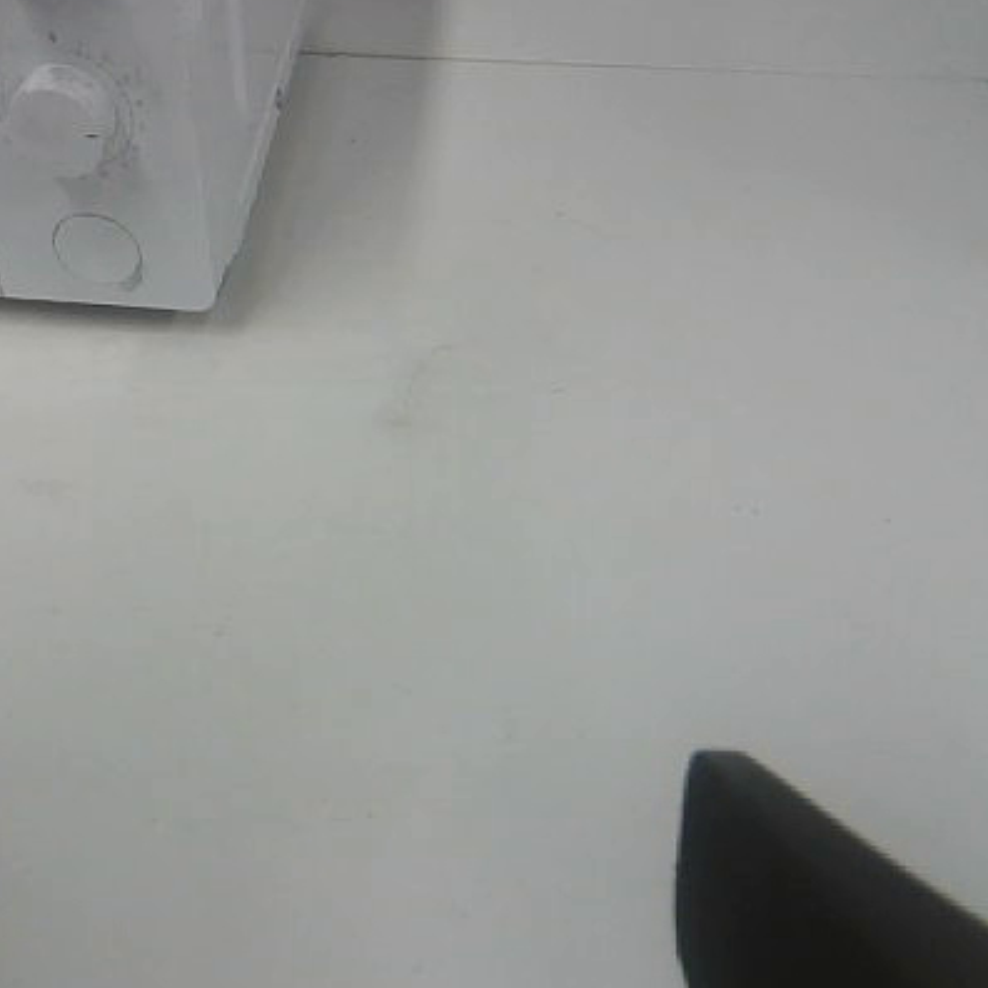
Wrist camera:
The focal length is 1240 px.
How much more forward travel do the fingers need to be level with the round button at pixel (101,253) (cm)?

41.6cm.

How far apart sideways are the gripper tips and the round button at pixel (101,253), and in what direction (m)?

Left by 0.086m.

